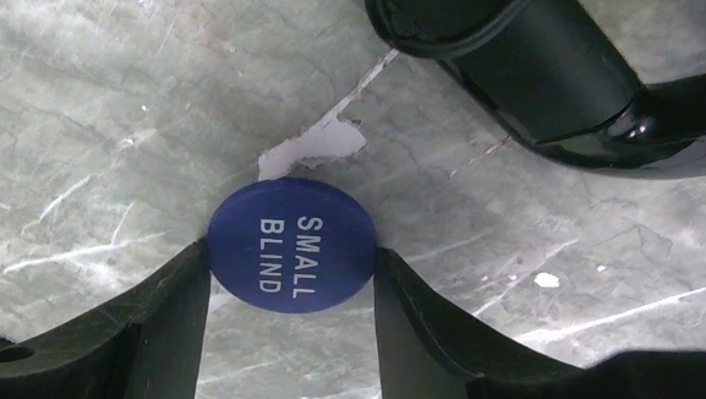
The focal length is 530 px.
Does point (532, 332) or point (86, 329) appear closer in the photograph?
point (86, 329)

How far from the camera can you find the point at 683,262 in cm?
16.0

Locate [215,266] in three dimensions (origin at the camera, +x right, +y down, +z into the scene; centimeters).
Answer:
(-3.9, 1.9, 14.7)

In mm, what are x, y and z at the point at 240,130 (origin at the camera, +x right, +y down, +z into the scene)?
(-27, -17, 126)

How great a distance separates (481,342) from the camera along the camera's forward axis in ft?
0.271

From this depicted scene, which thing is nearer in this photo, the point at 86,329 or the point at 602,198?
the point at 86,329

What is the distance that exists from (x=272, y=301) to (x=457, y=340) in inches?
3.24

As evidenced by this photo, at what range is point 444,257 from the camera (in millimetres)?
155

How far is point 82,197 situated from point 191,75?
0.160 ft

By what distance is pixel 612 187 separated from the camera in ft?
0.468

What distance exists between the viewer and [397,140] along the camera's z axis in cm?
13.1

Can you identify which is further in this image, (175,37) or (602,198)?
(602,198)

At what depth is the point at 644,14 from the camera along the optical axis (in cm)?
11.5

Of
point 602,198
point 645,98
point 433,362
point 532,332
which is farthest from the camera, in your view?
point 532,332

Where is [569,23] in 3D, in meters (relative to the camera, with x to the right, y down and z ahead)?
(0.037, -0.030, 0.094)

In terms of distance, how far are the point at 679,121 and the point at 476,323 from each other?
53mm

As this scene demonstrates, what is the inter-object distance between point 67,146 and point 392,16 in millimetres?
86

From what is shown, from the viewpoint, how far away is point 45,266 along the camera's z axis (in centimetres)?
15.0

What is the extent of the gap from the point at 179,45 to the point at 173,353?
65 mm

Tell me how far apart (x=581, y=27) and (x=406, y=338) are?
62 millimetres

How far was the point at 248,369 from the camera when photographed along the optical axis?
183 millimetres

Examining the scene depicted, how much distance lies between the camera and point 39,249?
0.146m

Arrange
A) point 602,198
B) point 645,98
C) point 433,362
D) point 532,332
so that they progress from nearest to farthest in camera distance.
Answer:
1. point 433,362
2. point 645,98
3. point 602,198
4. point 532,332
